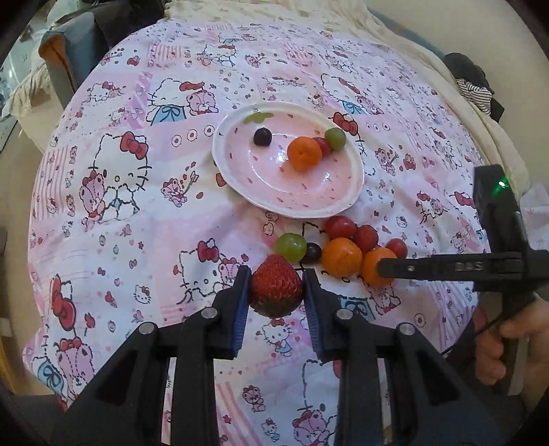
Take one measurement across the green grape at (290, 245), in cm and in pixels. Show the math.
Actual size ≈ 3.0 cm
Edges: (279, 237), (304, 255)
Apparent size = sqrt((304 - 279)^2 + (255 - 237)^2) = 31 px
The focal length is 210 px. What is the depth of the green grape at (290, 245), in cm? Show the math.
Distance from the camera = focal length * actual size / apparent size = 210 * 3.0 / 31 = 20.3 cm
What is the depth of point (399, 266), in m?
0.17
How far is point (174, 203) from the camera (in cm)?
20.5
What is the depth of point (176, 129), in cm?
24.1
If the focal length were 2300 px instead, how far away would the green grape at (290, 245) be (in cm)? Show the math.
Distance from the camera = focal length * actual size / apparent size = 2300 * 3.0 / 31 = 222.6 cm
